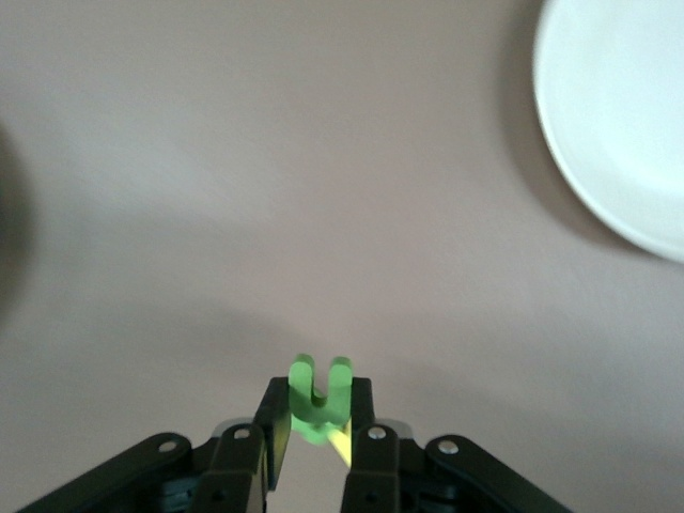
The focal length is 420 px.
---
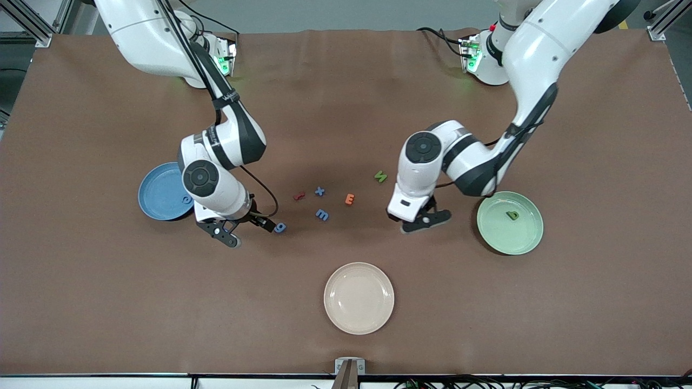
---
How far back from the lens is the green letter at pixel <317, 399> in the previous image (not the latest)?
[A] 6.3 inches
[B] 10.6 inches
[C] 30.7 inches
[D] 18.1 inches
A
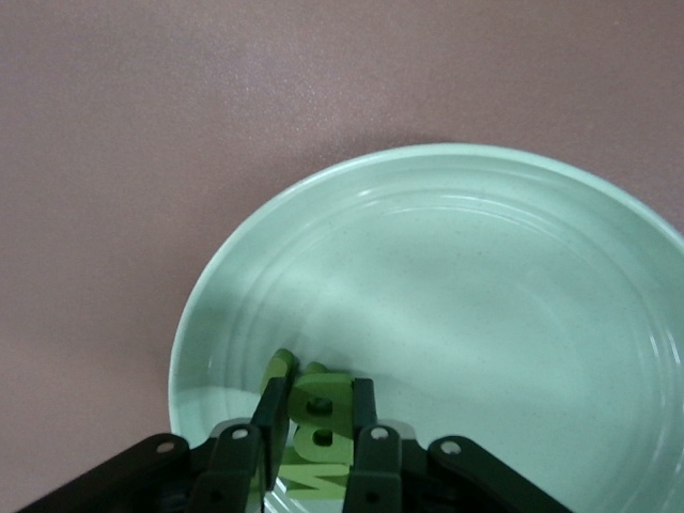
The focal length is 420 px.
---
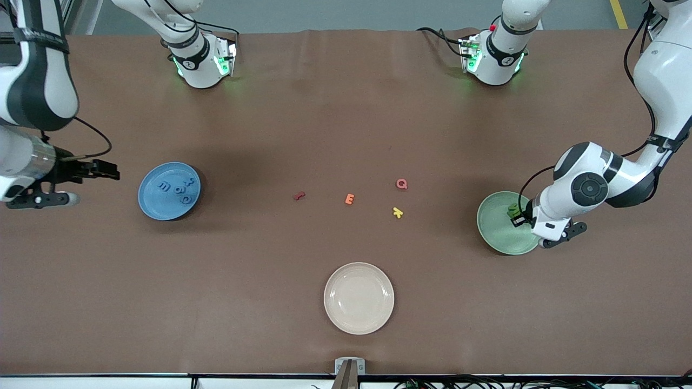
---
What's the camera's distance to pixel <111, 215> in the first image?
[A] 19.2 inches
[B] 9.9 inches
B
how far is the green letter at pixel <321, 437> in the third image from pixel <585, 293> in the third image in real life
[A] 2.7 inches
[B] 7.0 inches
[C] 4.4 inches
C
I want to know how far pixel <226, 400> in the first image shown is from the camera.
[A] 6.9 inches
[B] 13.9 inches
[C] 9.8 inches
C
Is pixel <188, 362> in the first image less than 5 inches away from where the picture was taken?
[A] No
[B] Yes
A
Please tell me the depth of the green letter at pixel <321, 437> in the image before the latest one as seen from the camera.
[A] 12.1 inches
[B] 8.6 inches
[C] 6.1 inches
C
